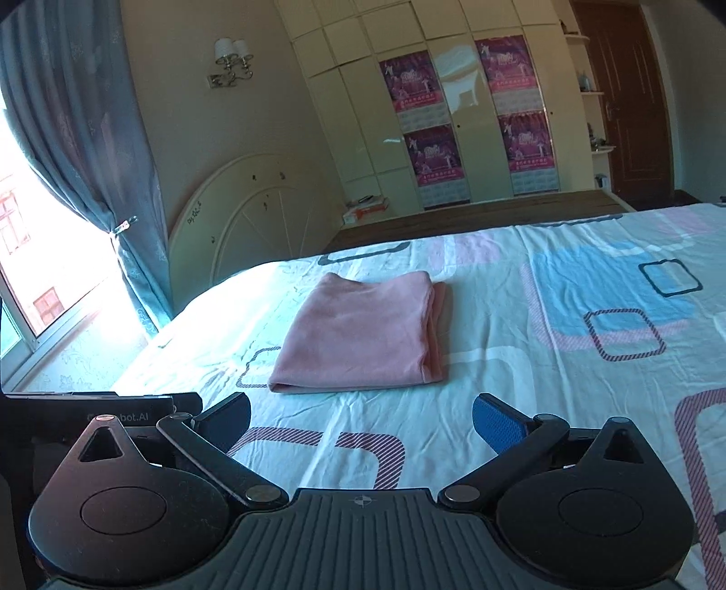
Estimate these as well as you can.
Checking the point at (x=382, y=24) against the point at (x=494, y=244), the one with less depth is the point at (x=494, y=244).
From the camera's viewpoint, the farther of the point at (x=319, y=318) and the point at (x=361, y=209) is the point at (x=361, y=209).
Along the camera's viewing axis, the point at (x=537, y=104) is 6ft out.
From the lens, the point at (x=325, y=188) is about 8ft away.
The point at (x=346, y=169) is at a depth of 9ft.
